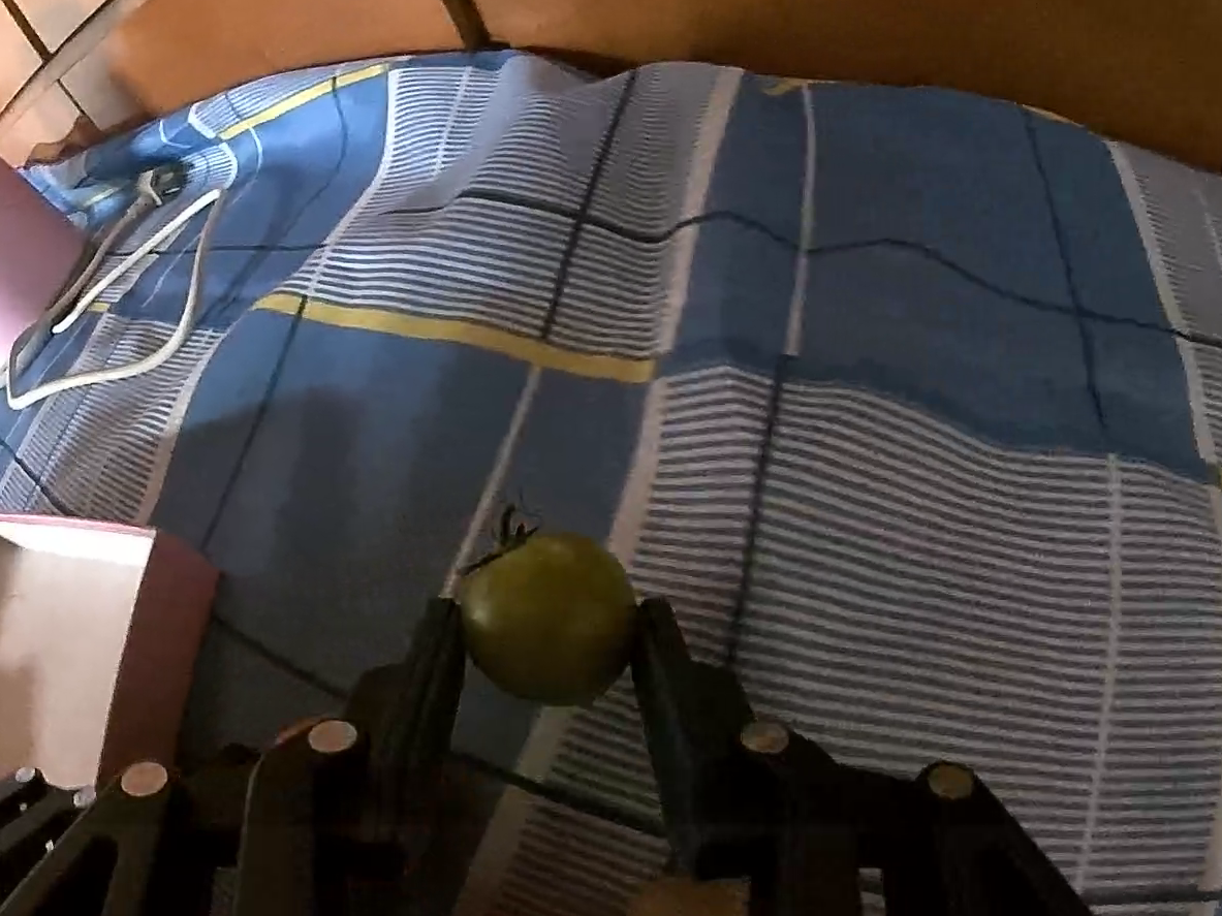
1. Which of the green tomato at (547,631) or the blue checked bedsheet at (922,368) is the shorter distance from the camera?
The green tomato
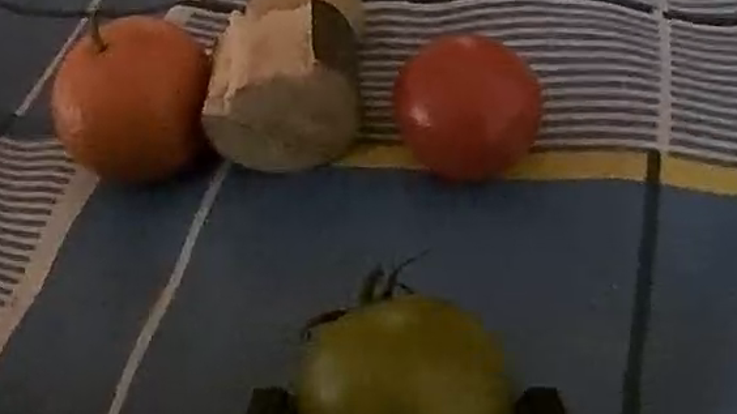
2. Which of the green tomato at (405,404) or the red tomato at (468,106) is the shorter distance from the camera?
The green tomato
